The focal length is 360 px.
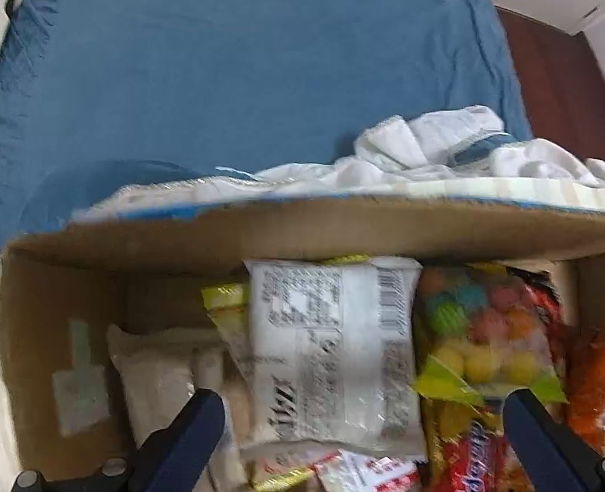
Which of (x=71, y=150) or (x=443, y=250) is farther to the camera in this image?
(x=71, y=150)

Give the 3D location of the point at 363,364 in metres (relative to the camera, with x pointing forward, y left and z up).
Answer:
(0.133, -0.024, -0.047)

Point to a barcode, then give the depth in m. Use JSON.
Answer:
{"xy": [392, 301], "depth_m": 0.142}

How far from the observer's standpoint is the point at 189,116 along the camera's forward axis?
560 mm

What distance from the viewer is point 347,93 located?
1.966 ft

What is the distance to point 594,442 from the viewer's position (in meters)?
0.126

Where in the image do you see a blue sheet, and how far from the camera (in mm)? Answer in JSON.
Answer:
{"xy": [242, 39], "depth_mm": 596}

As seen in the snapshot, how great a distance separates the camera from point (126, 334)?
174mm

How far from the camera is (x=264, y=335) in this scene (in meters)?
0.137

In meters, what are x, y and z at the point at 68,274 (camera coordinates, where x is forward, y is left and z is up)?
(0.136, 0.107, -0.009)

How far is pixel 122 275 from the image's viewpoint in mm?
183

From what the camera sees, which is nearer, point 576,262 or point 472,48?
point 576,262

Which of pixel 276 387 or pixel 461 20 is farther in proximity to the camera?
pixel 461 20

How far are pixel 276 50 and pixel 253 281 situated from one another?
597 millimetres

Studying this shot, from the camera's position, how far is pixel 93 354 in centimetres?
14.9

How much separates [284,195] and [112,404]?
0.152m

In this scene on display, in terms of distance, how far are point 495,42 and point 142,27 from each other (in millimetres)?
785

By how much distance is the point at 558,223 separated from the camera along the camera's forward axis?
0.110 meters

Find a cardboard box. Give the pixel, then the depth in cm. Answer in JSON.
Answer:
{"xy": [335, 231], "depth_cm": 12.2}

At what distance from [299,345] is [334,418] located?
3.2 centimetres
